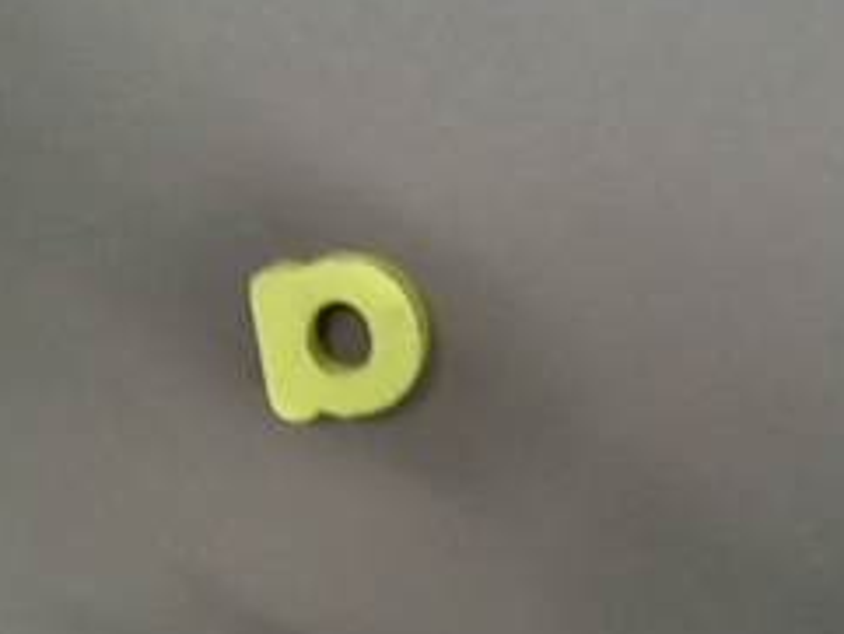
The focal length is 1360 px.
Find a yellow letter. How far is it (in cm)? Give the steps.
Location: (302, 376)
Endpoints: (262, 349), (424, 322)
Size in pixels = sqrt((424 - 262)^2 + (349 - 322)^2) = 164 px
True size: about 2.6 cm
Depth = focal length * true size / size in pixels = 1360 * 2.6 / 164 = 21.6 cm
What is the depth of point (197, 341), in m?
0.218
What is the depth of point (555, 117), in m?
0.205
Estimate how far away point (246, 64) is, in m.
0.209
